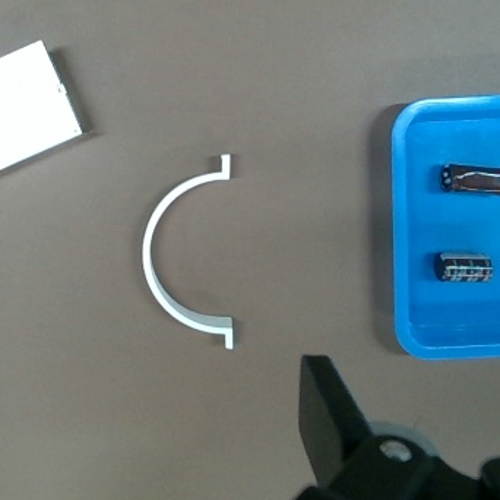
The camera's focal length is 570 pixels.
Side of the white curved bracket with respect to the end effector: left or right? right
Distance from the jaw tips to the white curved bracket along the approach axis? Estimated 40.8 cm.
